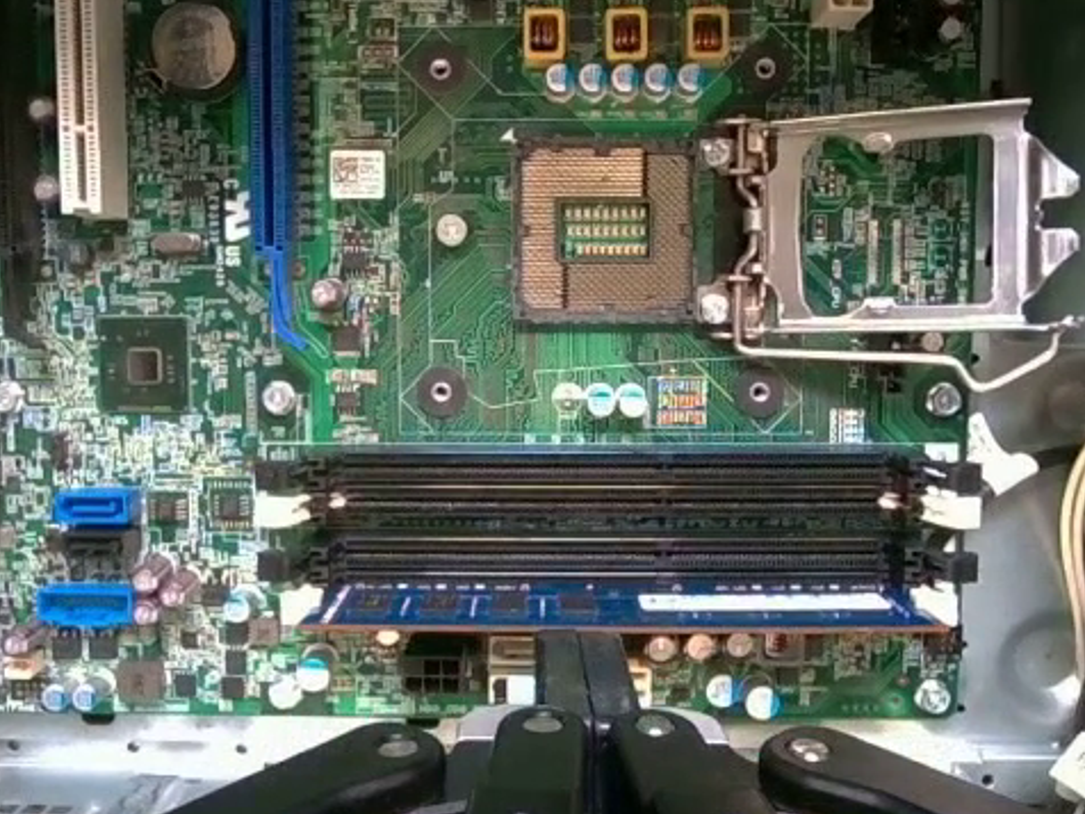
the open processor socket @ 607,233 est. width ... 0.040 meters
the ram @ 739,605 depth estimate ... 0.194 meters
